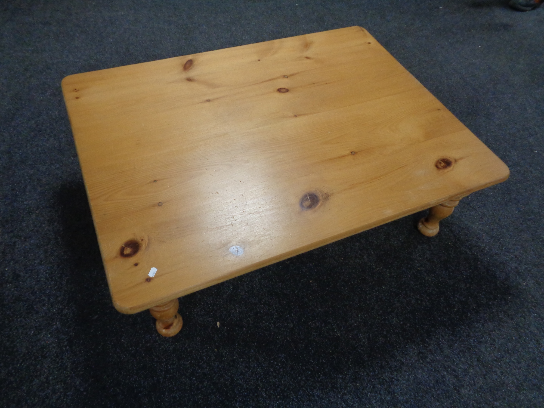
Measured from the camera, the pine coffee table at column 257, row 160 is 52.3 in away.
